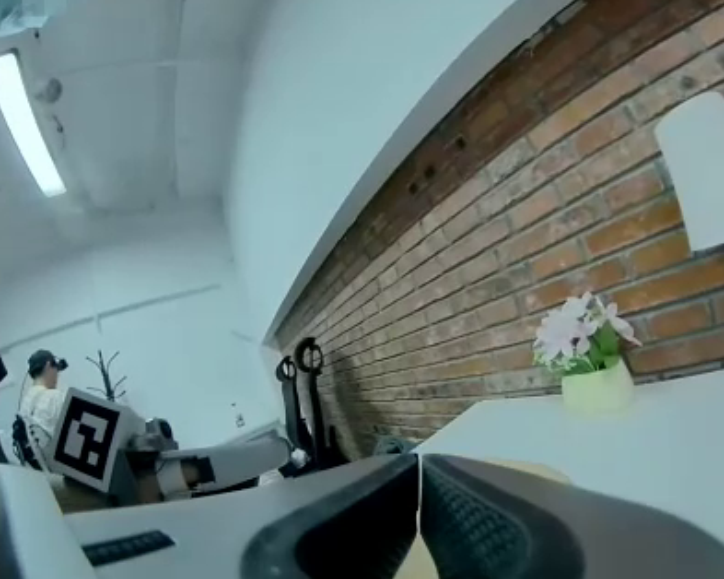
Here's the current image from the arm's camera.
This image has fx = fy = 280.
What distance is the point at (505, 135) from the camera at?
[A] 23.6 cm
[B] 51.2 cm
B
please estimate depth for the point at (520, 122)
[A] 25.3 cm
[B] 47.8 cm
B
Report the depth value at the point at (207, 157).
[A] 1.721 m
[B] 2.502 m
B
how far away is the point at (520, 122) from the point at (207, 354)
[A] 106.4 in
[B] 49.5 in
A
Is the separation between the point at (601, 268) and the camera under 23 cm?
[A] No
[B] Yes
A
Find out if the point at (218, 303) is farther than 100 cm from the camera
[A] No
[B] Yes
B
